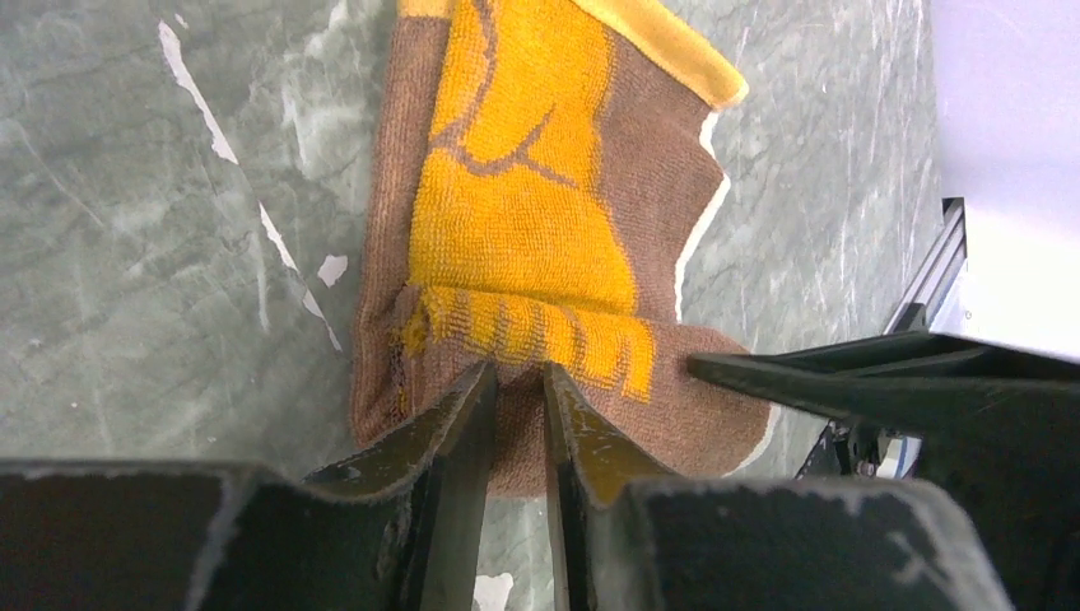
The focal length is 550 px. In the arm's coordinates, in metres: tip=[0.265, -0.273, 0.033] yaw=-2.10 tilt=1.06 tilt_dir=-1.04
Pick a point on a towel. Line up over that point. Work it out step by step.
Towel: at (549, 183)
Spot straight below the gripper: (516, 373)
Error right in the picture ≈ 0.021 m
Error up in the picture ≈ 0.055 m
Picture right, in the arm's axes = (cos(yaw), sin(yaw)) = (cos(-2.10), sin(-2.10)) = (-0.505, -0.863)
Picture up, in the arm's axes = (-sin(yaw), cos(yaw)) = (0.863, -0.505)
Move = error right × picture right + error up × picture up = 0.021 × (-0.505, -0.863) + 0.055 × (0.863, -0.505) = (0.037, -0.046) m
Goal = tip + move = (0.265, -0.273) + (0.037, -0.046) = (0.302, -0.319) m
Length of the move = √(0.037² + (-0.046)²) = 0.059 m
Lined up before moving (within 0.02 m)? 0.059 ≥ 0.02, so no
